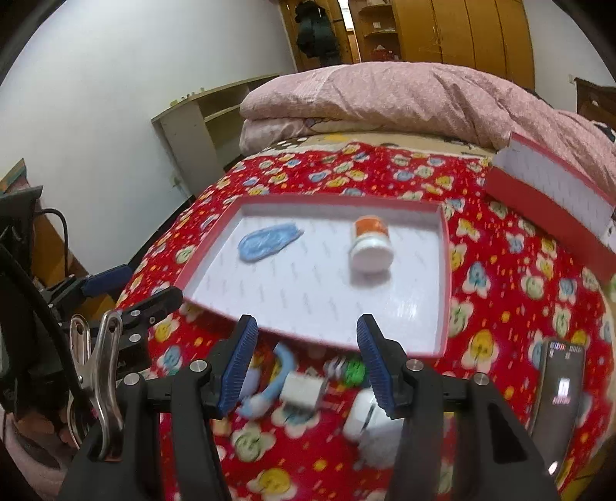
Am I right that the blue correction tape at (268, 242) is closer to the camera than the spot at pixel (409, 172), or not? -> Yes.
What's the depth to the spot at pixel (364, 281) (mm)? -> 231 millimeters.
Estimate how far from the lens the red box tray at (446, 278) is. Answer in mm. -> 187 millimeters.
